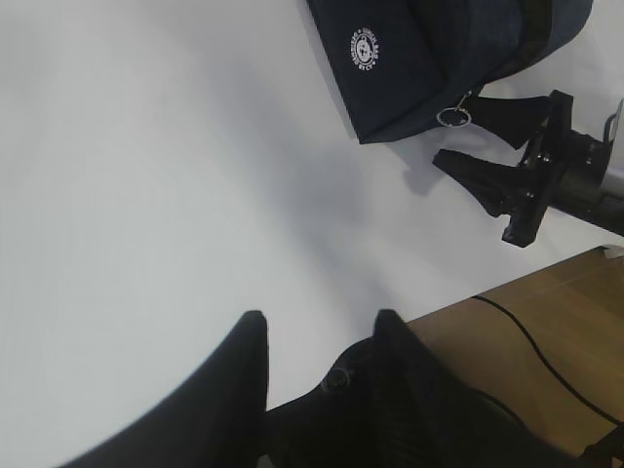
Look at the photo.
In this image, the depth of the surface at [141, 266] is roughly 16 in.
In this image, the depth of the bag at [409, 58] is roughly 15 in.
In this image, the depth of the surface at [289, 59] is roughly 19 in.
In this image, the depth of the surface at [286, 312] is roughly 17 in.
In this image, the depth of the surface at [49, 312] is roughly 16 in.
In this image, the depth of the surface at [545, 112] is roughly 14 in.
